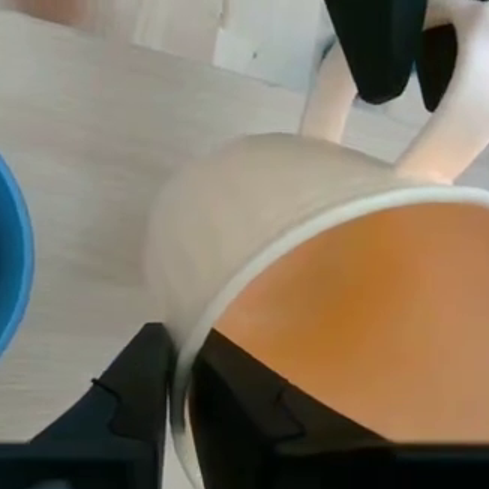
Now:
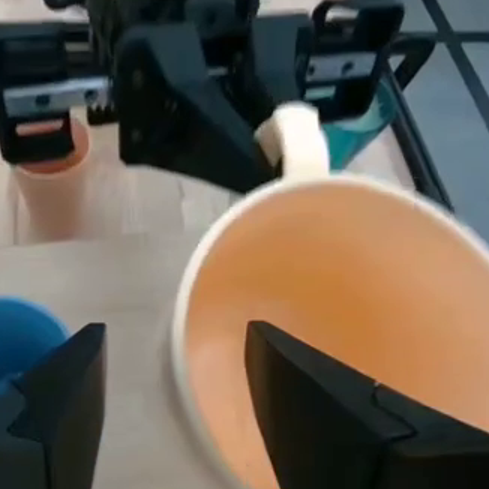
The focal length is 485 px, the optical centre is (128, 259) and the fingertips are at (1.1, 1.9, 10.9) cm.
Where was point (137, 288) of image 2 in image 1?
[141, 135]
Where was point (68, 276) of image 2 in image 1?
[40, 77]
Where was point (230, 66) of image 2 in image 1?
out of view
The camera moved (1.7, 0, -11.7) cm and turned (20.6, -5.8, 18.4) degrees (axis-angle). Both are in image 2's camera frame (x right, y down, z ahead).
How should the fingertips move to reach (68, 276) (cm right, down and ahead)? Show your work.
Match in image 1: (40, 77)
Lens distortion: small, but there's too little parallax to triangulate reliably
Depth ≈ 36.1 cm
Right of the camera = (x − centre x) × depth / focal length = (68 − 128) × 36.1 / 485 = -4.5 cm
Down from the camera = (y − centre y) × depth / focal length = (276 − 259) × 36.1 / 485 = 1.3 cm
From the fingertips = (right, down, depth) − fingertips = (-4.5, 1.3, 36.1) − (1.1, 1.9, 10.9) = (-5.6, -0.6, 25.2) cm
Between the fingers? no
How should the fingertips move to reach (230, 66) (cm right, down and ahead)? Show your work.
Match in image 1: out of view, so can't triangulate
Depth ≈ 21.1 cm
Right of the camera = (x − centre x) × depth / focal length = (230 − 128) × 21.1 / 485 = 4.4 cm
Down from the camera = (y − centre y) × depth / focal length = (66 − 259) × 21.1 / 485 = -8.4 cm
From the fingertips = (right, down, depth) − fingertips = (4.4, -8.4, 21.1) − (1.1, 1.9, 10.9) = (3.3, -10.3, 10.2) cm
Between the fingers? no
